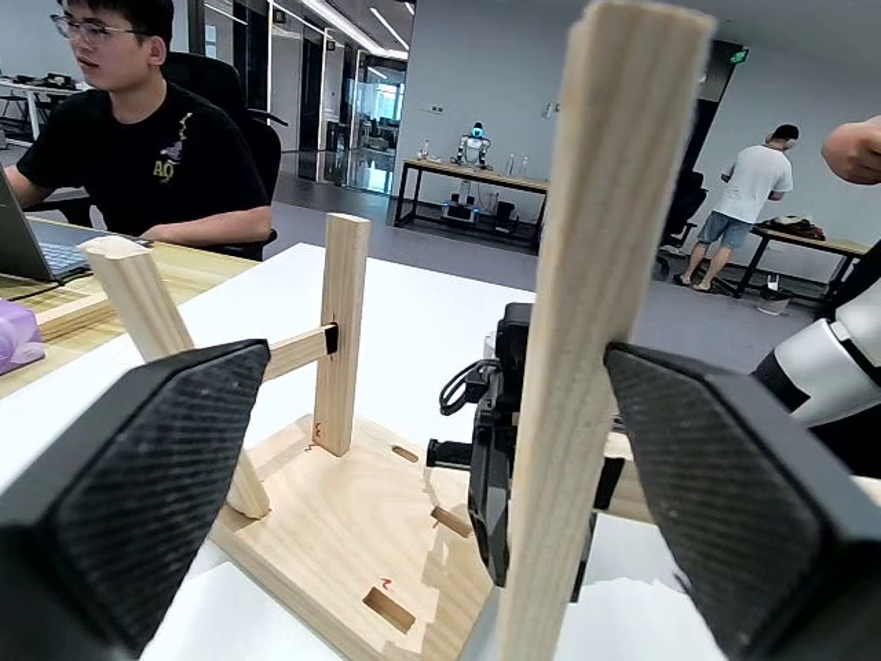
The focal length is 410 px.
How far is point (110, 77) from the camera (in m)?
0.880
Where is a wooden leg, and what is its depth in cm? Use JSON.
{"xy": [124, 265], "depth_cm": 19.3}
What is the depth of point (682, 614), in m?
0.342
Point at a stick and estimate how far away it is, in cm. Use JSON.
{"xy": [638, 55], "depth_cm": 7.6}
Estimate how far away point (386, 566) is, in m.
0.311
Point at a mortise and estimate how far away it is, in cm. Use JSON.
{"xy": [377, 599], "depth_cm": 28.8}
